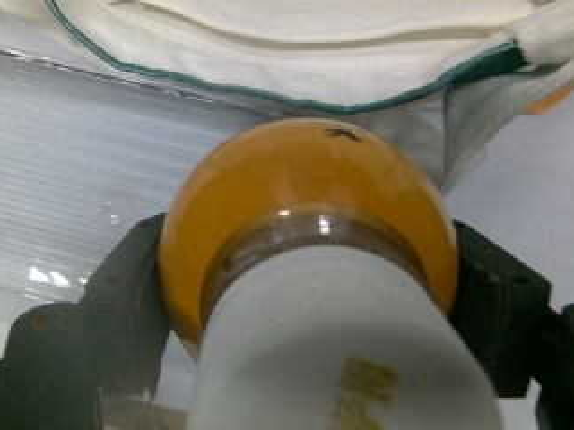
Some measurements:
[INFO] closer to camera (the white cap at [313, 269] vs the point at [426, 63]): white cap at [313, 269]
[INFO] closest to lens, the point at [207, 276] or the point at [269, 341]: point at [269, 341]
[INFO] the point at [426, 63]–the white cap at [313, 269] distance (centimeters): 7.9
